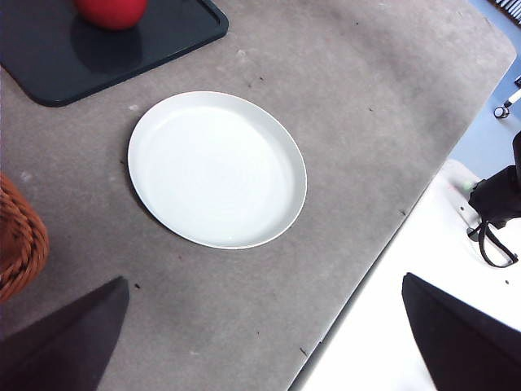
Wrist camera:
Align with the wicker basket at (24, 239): left or right? left
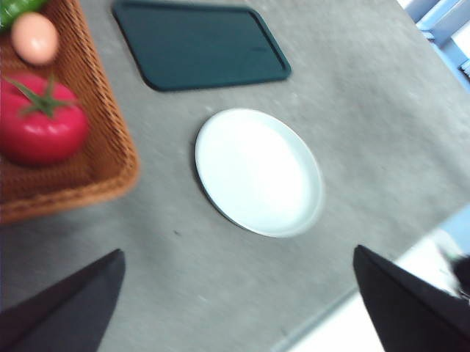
Align with the basket at (101, 171): left or right? left
